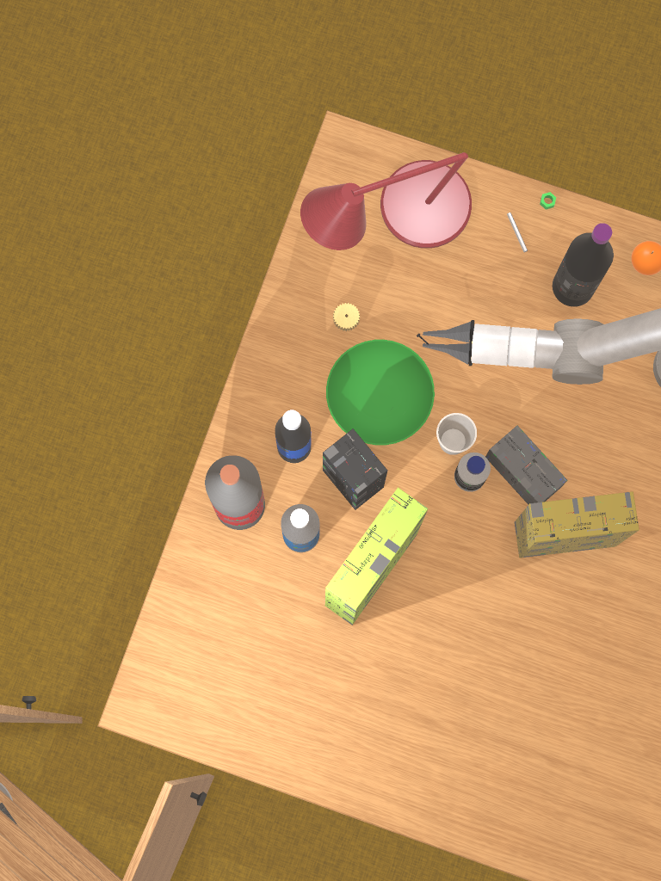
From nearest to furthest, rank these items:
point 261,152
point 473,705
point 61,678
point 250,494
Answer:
point 250,494 → point 473,705 → point 61,678 → point 261,152

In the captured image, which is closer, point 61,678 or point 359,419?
point 359,419

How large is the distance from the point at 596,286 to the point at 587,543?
1.469 ft

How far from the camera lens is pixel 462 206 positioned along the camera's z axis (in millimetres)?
2842

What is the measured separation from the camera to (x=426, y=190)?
2847mm

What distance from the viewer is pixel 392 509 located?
96.19 inches

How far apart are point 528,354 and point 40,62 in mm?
1737

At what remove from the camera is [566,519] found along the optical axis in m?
2.54

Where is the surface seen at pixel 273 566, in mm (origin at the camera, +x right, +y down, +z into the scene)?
(-99, 217, 2733)

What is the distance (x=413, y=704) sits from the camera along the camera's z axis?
268.9 cm

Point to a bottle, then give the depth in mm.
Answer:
[472, 471], 2650 mm

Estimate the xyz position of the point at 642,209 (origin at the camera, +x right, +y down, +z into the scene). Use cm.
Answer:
(74.1, -54.9, 376.8)

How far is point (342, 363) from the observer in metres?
2.77

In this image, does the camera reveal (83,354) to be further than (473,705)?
Yes

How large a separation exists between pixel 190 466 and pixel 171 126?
830mm

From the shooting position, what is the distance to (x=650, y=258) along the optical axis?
2786mm

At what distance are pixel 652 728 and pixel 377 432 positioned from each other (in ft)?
2.26

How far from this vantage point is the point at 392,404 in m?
2.79
